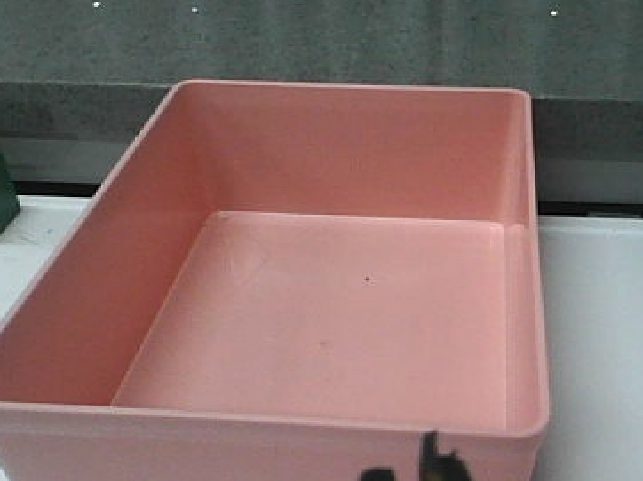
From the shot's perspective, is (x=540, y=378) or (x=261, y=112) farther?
(x=261, y=112)

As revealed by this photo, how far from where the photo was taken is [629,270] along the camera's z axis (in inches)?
22.75

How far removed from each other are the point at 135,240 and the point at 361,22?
290 millimetres

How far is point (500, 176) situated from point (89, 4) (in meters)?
0.384

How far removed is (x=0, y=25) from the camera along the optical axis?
734 mm

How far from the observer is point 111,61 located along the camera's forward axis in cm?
67.0

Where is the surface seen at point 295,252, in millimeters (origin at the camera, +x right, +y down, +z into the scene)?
(-18, 9, 615)

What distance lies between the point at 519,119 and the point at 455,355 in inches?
6.49

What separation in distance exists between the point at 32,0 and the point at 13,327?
450mm

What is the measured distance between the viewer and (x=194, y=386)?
50.9 cm

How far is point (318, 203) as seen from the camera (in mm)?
646

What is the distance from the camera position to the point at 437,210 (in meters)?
0.634

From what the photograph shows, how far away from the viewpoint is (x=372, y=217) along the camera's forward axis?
64.6 cm

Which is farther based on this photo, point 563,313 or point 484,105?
point 484,105

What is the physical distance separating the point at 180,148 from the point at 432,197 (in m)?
0.178

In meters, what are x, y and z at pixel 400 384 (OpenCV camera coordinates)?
(0.046, 0.083, 0.501)

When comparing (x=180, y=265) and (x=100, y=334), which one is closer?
(x=100, y=334)

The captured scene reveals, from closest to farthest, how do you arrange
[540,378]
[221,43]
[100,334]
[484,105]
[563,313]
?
[540,378], [100,334], [563,313], [484,105], [221,43]

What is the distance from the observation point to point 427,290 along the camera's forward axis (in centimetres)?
57.1

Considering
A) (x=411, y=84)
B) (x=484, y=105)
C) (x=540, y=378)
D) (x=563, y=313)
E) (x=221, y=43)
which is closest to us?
(x=540, y=378)

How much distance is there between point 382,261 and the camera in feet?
1.967

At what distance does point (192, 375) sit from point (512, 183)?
0.803 feet

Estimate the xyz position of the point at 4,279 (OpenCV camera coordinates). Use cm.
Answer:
(-21.2, 2.7, 61.3)
